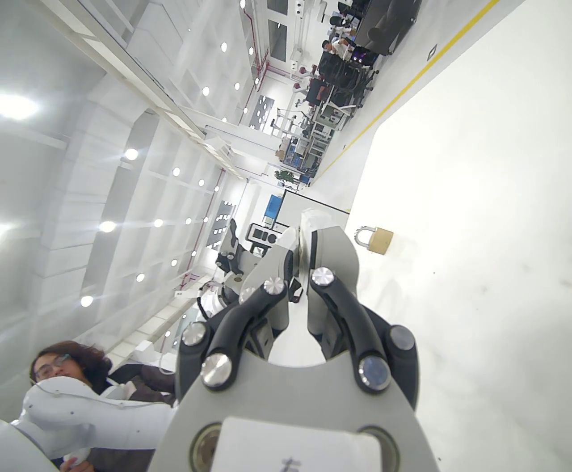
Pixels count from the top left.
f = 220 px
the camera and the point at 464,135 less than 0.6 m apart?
yes
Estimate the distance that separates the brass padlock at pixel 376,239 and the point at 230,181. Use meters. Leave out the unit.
6.72
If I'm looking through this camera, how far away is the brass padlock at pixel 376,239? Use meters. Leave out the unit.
0.37
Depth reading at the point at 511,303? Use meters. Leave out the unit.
0.15
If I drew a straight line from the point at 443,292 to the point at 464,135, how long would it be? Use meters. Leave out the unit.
0.20
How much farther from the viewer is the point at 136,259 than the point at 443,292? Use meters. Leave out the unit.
4.28
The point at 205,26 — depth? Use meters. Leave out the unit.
3.86
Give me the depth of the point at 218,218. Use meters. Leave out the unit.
6.61
